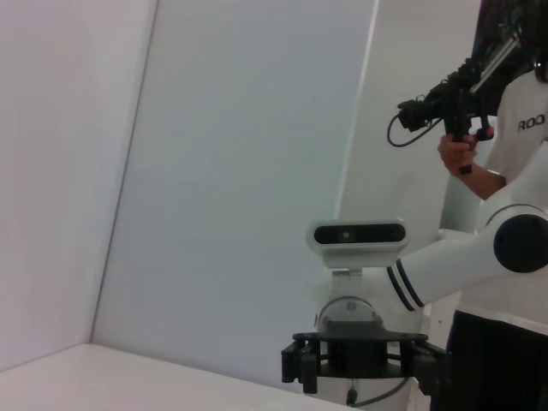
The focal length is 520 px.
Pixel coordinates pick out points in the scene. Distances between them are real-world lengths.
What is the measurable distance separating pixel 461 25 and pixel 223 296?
1.582 m

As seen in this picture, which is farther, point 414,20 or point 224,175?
point 414,20

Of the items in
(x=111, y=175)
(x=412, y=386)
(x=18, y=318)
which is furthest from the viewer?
(x=412, y=386)

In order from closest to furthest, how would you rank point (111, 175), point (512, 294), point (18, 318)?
point (18, 318), point (111, 175), point (512, 294)

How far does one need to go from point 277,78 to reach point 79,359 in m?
0.580

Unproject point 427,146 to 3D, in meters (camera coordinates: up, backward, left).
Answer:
(0.231, -2.003, -0.609)

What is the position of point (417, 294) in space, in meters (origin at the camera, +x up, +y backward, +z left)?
(-0.098, -0.589, -0.167)

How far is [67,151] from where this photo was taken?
0.775 meters

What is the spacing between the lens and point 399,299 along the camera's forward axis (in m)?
0.596

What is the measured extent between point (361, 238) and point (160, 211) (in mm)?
467

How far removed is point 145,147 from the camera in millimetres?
954

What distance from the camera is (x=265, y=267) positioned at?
0.924 meters

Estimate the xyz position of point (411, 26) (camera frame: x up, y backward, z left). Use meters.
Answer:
(0.693, -2.019, -0.549)

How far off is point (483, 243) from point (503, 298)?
2.070ft

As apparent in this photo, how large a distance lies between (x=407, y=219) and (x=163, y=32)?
4.342 ft

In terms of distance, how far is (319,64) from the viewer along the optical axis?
926 millimetres

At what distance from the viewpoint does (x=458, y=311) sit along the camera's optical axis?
1211mm

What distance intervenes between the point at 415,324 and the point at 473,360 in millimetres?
860

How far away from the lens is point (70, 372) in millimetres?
775

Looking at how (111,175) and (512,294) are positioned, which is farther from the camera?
(512,294)

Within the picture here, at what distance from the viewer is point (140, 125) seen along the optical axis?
0.956m

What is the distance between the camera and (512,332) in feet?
3.601

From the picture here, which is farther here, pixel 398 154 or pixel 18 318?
pixel 398 154
